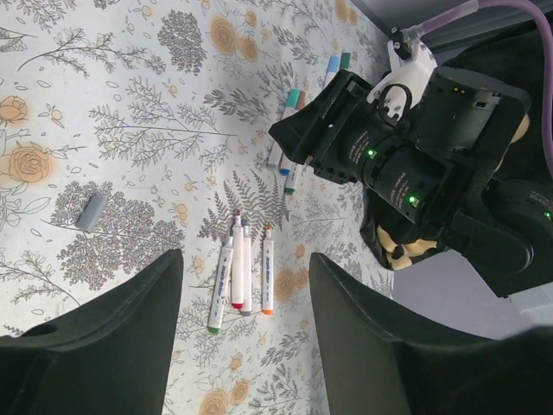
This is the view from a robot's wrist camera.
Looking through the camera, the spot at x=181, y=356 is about 36.6 cm away.
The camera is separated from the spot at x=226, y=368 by 41.4 cm.
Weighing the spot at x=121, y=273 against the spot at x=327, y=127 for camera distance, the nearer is the spot at x=121, y=273.
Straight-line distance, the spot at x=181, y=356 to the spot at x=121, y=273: 11.2 cm.
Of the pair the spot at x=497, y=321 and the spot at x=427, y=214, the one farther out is the spot at x=497, y=321.
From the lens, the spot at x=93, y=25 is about 29.7 cm away.
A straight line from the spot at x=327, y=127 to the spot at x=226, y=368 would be 28.5 cm long.
